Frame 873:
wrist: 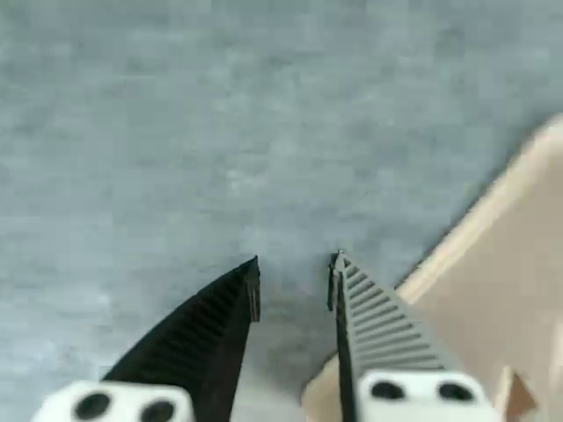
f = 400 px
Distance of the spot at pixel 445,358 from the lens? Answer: approx. 8.4cm
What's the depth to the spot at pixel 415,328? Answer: approx. 9.3cm
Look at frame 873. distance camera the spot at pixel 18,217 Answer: approx. 11.0cm
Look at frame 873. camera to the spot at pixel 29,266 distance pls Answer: approx. 11.7cm
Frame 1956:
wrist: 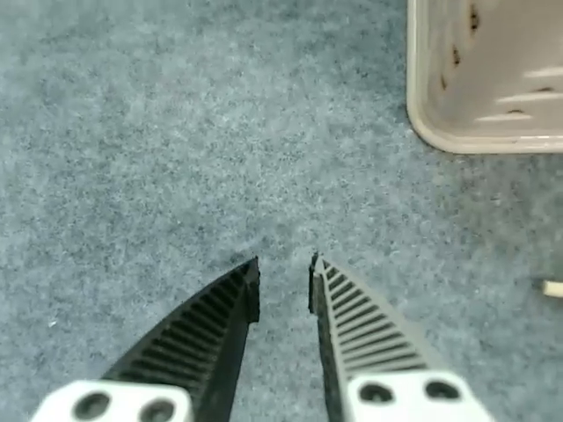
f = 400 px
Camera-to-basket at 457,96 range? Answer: approx. 10.0cm
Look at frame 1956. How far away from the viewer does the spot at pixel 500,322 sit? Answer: approx. 12.6cm
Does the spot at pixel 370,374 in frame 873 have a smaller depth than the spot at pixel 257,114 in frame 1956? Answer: yep
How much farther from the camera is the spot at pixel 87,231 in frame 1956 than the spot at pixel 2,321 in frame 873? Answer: 3.0cm
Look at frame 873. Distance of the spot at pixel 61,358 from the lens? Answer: approx. 13.4cm
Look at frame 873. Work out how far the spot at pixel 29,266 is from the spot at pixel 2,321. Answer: approx. 2.6cm
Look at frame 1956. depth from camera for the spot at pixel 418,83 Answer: approx. 13.5cm
